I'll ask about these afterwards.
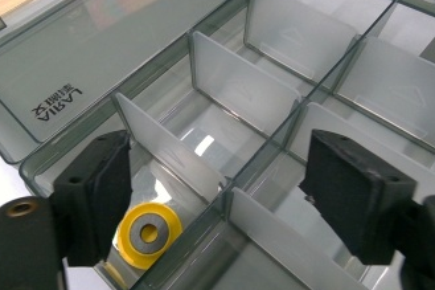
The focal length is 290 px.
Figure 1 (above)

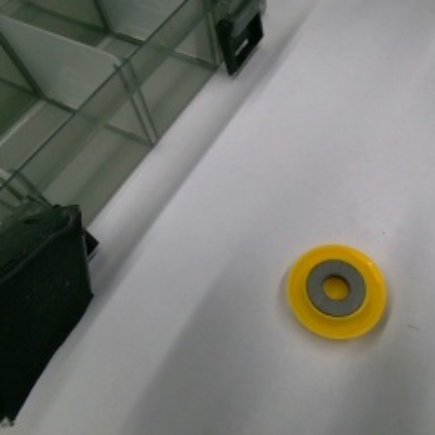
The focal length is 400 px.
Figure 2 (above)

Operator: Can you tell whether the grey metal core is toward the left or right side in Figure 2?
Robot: Right
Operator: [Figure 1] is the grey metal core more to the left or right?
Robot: Left
